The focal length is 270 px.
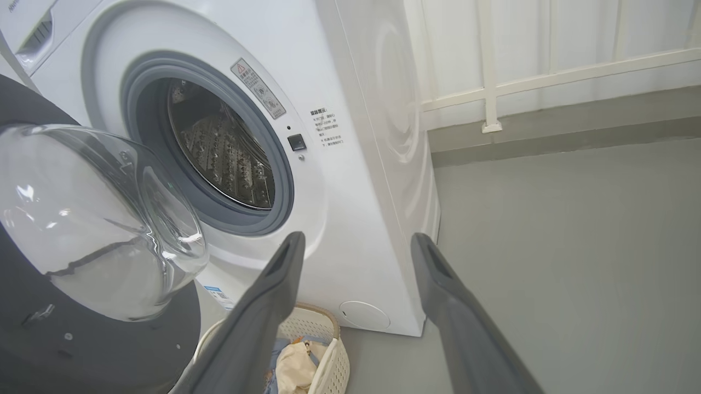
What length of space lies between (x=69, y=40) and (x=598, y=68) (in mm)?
1434

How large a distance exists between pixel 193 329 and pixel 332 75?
0.438 meters

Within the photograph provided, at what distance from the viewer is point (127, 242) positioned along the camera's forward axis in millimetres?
327

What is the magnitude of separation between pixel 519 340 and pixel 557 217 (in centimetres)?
40.5

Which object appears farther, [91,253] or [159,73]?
[159,73]

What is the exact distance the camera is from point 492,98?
107.0 cm

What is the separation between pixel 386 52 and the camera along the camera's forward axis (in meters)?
0.437

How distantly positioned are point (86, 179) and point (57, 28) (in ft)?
0.947

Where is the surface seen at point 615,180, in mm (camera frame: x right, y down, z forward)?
(789, -112, 769)

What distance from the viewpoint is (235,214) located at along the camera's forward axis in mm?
591

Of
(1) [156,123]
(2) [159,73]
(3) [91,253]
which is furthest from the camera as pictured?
(1) [156,123]

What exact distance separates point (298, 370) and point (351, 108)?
467 millimetres

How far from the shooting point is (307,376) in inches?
19.52

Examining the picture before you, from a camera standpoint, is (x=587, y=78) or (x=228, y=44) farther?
(x=587, y=78)

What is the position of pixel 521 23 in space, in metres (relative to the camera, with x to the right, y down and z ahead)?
(0.612, -0.699, 0.928)

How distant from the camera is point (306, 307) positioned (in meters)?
0.578

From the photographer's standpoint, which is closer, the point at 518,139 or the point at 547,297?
the point at 547,297

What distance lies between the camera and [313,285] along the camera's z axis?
565 millimetres

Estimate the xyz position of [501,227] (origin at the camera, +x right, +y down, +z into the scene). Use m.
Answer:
(0.439, 0.026, 0.777)

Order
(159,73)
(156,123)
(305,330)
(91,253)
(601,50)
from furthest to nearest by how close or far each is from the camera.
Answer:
(601,50), (305,330), (156,123), (159,73), (91,253)

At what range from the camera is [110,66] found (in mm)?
406

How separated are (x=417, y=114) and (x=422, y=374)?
0.568 m

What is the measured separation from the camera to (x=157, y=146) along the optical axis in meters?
0.531
